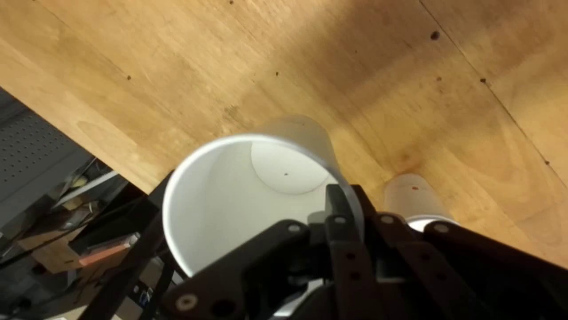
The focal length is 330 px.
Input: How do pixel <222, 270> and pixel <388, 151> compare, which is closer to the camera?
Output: pixel <222, 270>
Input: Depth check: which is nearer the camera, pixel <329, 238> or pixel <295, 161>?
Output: pixel <329, 238>
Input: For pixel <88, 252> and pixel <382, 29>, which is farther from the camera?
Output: pixel <88, 252>
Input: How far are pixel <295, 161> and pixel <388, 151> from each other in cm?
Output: approximately 22.8 cm
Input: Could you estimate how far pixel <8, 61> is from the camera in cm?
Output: approximately 43.7 cm
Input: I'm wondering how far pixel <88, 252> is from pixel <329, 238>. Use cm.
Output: approximately 126.3 cm
